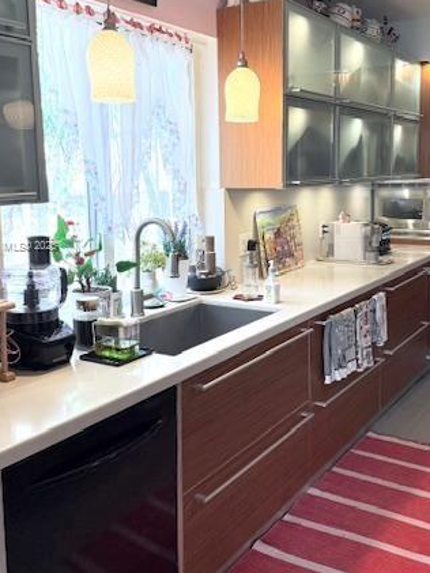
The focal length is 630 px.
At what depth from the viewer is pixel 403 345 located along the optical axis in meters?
3.67

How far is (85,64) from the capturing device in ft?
7.62

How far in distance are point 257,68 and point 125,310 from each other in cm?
130

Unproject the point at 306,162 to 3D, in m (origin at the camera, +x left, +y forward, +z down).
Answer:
(-0.46, 3.08, -0.62)

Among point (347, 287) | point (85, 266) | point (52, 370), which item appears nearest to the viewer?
point (52, 370)

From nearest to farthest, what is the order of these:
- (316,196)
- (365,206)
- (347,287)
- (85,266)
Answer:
(85,266) < (347,287) < (316,196) < (365,206)

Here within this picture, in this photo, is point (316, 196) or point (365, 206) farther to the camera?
point (365, 206)

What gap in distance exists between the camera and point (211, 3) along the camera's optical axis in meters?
2.82

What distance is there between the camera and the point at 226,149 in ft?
9.70

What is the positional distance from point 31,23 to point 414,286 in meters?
2.83

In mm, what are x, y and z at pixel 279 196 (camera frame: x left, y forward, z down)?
(-362, 3474, -505)

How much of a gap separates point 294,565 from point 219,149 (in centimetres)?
181

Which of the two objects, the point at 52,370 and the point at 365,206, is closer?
the point at 52,370

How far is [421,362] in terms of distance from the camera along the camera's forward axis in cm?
407

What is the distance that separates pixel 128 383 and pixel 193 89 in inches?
67.8

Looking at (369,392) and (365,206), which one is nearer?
(369,392)

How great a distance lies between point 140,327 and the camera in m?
2.39

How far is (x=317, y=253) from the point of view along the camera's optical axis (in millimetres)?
3881

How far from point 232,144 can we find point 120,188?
668mm

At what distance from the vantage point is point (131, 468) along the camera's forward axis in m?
1.67

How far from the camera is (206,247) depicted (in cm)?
287

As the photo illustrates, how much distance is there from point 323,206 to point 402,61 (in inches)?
43.6

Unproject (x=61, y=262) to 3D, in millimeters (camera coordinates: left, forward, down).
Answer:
(569, 2339, -93)
